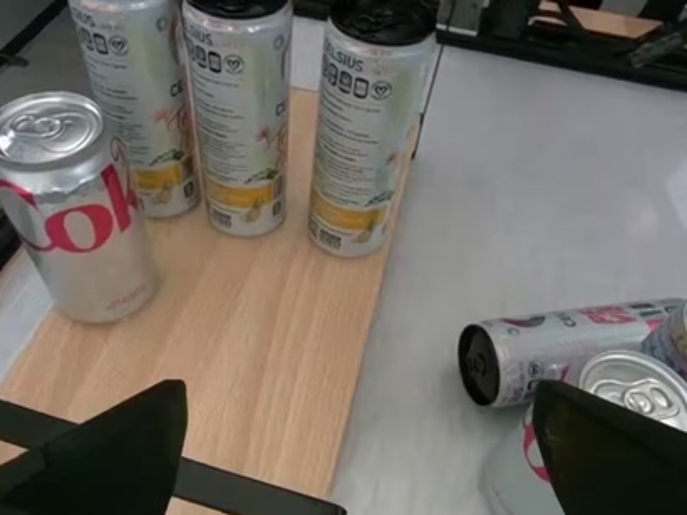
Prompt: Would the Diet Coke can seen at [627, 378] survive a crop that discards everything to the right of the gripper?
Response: no

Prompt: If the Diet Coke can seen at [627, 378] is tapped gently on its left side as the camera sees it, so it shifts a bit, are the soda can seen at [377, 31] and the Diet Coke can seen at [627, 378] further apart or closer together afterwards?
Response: further apart

